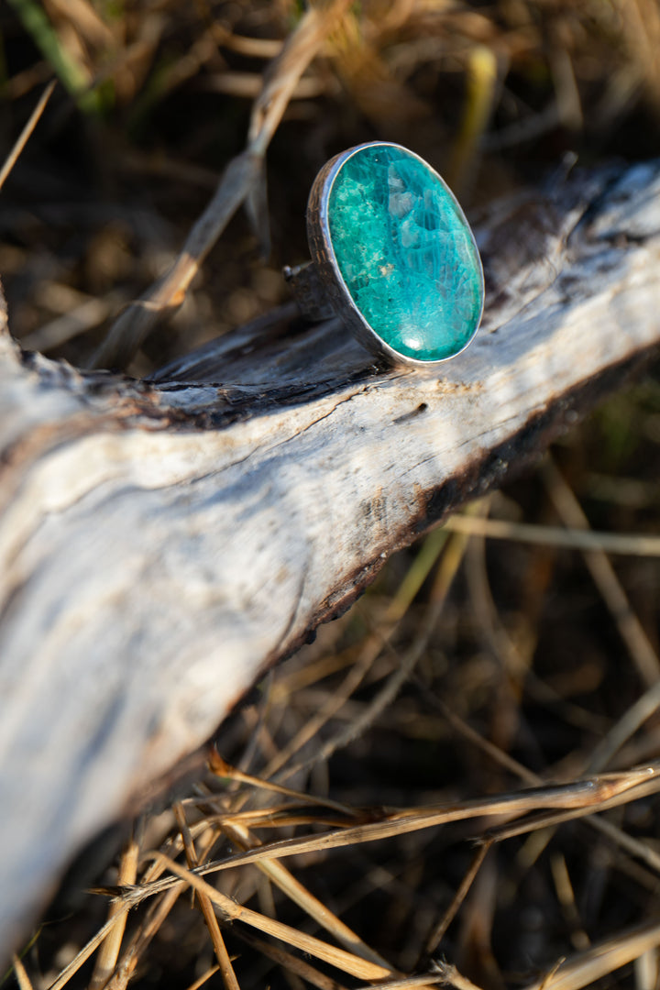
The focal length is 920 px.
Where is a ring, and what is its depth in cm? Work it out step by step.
Pixel: (390, 257)
Opposite edges: (344, 151), (438, 361)
Apparent size = √((438 - 344)² + (361 - 151)²) = 230 px
True size ≈ 2.7 cm
Distance from the camera = focal length · true size / apparent size = 920 · 2.7 / 230 = 10.8 cm
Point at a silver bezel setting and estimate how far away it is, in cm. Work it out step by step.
Pixel: (333, 268)
Opposite edges: (326, 162), (403, 362)
Apparent size = √((403 - 326)² + (362 - 162)²) = 214 px
True size ≈ 2.4 cm
Distance from the camera = focal length · true size / apparent size = 920 · 2.4 / 214 = 10.3 cm
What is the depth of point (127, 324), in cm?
11.3
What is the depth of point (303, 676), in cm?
14.7
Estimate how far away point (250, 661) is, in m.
0.084
